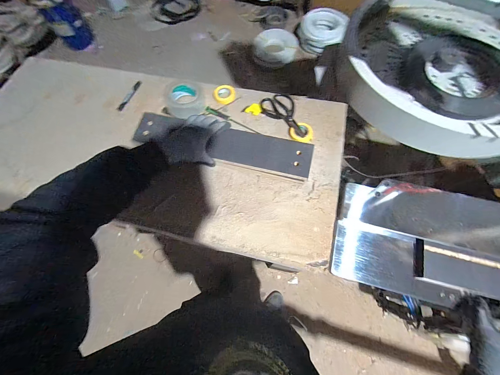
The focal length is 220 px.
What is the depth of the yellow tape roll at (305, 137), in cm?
63.7
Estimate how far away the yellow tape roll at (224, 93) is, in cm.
70.6
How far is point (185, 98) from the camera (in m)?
0.653
